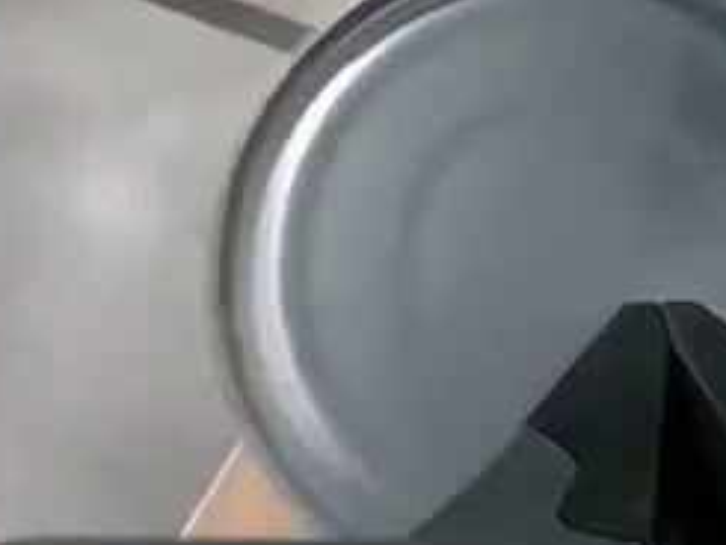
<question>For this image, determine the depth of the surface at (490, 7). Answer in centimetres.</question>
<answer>roughly 11.9 centimetres</answer>
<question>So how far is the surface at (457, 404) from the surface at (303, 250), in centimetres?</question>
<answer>roughly 2.5 centimetres</answer>
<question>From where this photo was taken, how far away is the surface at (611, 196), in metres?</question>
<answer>roughly 0.113 metres</answer>
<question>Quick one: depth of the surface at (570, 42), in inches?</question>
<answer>roughly 4.6 inches</answer>
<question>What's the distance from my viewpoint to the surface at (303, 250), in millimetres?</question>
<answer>roughly 117 millimetres</answer>
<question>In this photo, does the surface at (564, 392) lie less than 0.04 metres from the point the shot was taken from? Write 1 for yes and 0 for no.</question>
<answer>0</answer>
